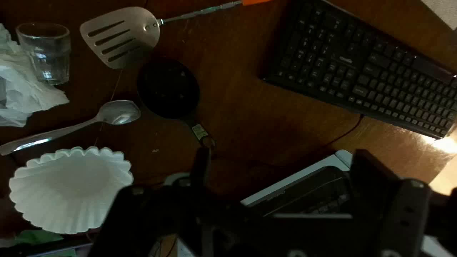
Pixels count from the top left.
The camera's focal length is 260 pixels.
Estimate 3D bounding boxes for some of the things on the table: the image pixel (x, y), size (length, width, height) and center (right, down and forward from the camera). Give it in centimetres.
- clear drinking glass: [47, 45]; [6.7, 4.8, 4.1]; [-21.6, -9.0, 32.1] cm

